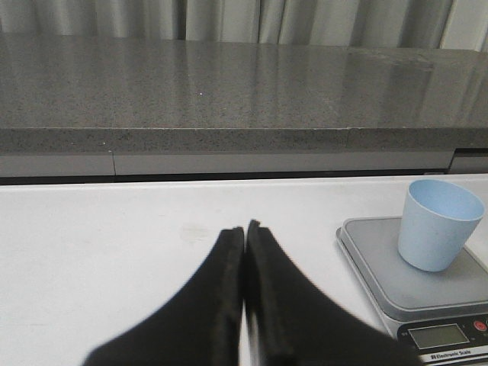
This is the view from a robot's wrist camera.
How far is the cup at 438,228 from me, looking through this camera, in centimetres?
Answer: 37.0 centimetres or so.
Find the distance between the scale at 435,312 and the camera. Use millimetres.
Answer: I'd estimate 372 millimetres.
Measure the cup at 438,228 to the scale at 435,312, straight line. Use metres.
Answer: Around 0.083 metres, point to point.
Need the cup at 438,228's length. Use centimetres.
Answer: Probably 10.0 centimetres.
